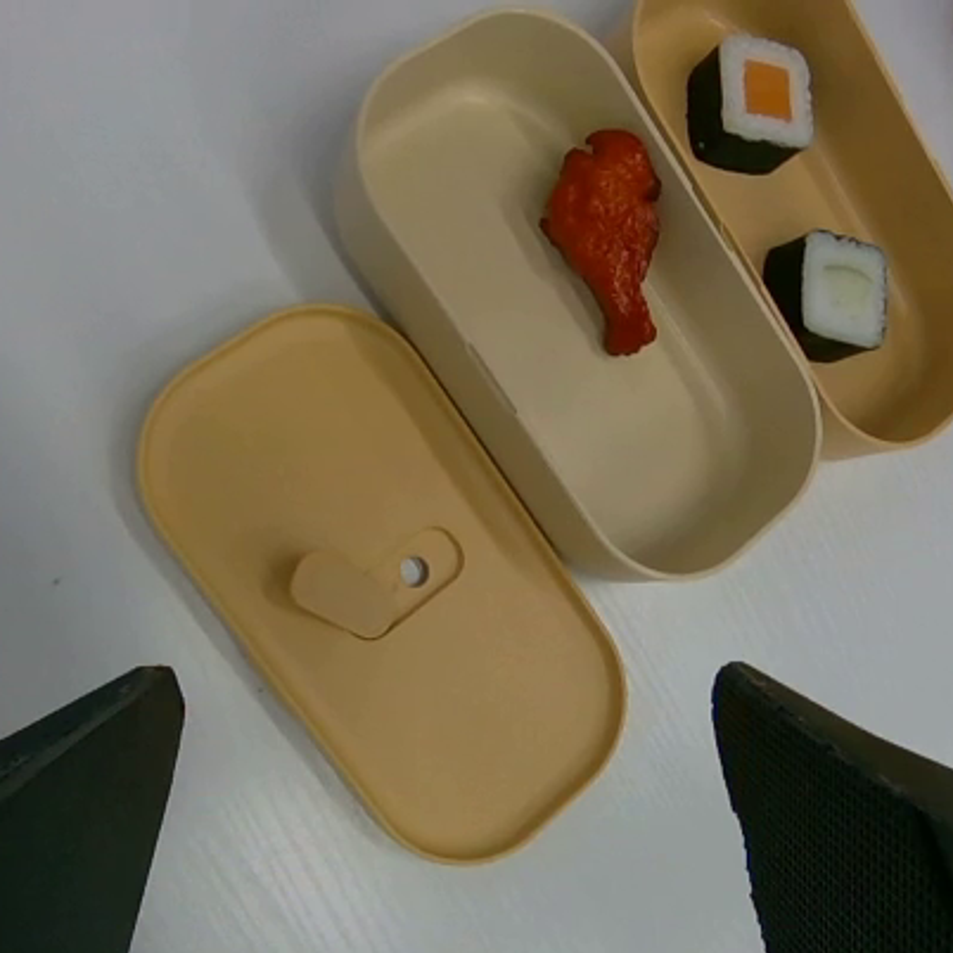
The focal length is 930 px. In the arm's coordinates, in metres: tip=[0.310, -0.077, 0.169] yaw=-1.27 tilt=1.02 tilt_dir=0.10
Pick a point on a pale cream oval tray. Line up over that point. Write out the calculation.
Pale cream oval tray: at (653, 463)
Going straight down, the gripper lands at: (296, 683)
Error right in the image ≈ 0.131 m
Error up in the image ≈ 0.080 m
Image right, in the arm's axes = (cos(yaw), sin(yaw)) = (cos(-1.27), sin(-1.27)) = (0.296, -0.955)
Image up, in the arm's axes = (-sin(yaw), cos(yaw)) = (0.955, 0.296)
Move = error right × image right + error up × image up = 0.131 × (0.296, -0.955) + 0.080 × (0.955, 0.296) = (0.115, -0.101) m
New position = tip + move = (0.310, -0.077) + (0.115, -0.101) = (0.425, -0.178) m
Length of the move = √(0.115² + (-0.101)²) = 0.153 m
Lined up before the move (within 0.02 m)? 0.153 ≥ 0.02, so no
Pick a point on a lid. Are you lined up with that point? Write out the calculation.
Lid: at (316, 480)
Going straight down, the gripper lands at: (296, 683)
Error right in the image ≈ 0.005 m
Error up in the image ≈ 0.064 m
Image right, in the arm's axes = (cos(yaw), sin(yaw)) = (cos(-1.27), sin(-1.27)) = (0.296, -0.955)
Image up, in the arm's axes = (-sin(yaw), cos(yaw)) = (0.955, 0.296)
Move = error right × image right + error up × image up = 0.005 × (0.296, -0.955) + 0.064 × (0.955, 0.296) = (0.063, 0.014) m
New position = tip + move = (0.310, -0.077) + (0.063, 0.014) = (0.373, -0.063) m
Length of the move = √(0.063² + 0.014²) = 0.065 m
Lined up (within 0.02 m)? 0.065 ≥ 0.02, so no
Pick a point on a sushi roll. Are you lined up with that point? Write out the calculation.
Sushi roll: at (747, 93)
Going straight down, the gripper lands at: (296, 683)
Error right in the image ≈ 0.157 m
Error up in the image ≈ 0.214 m
Image right, in the arm's axes = (cos(yaw), sin(yaw)) = (cos(-1.27), sin(-1.27)) = (0.296, -0.955)
Image up, in the arm's axes = (-sin(yaw), cos(yaw)) = (0.955, 0.296)
Move = error right × image right + error up × image up = 0.157 × (0.296, -0.955) + 0.214 × (0.955, 0.296) = (0.251, -0.087) m
New position = tip + move = (0.310, -0.077) + (0.251, -0.087) = (0.561, -0.164) m
Length of the move = √(0.251² + (-0.087)²) = 0.266 m
Lined up (within 0.02 m)? 0.266 ≥ 0.02, so no
